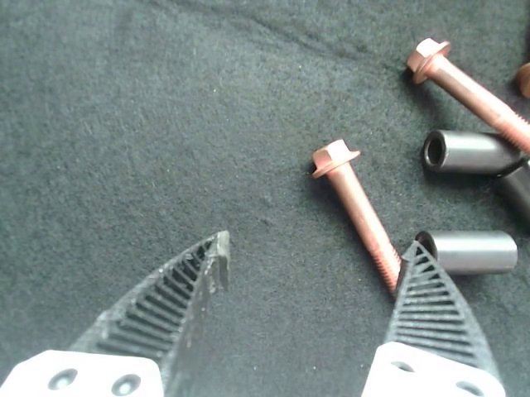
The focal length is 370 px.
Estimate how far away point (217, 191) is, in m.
0.156
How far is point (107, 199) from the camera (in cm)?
15.1
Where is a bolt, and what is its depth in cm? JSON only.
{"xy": [357, 211], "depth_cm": 15.1}
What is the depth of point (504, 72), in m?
0.182
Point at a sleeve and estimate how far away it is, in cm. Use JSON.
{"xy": [471, 251], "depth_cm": 14.7}
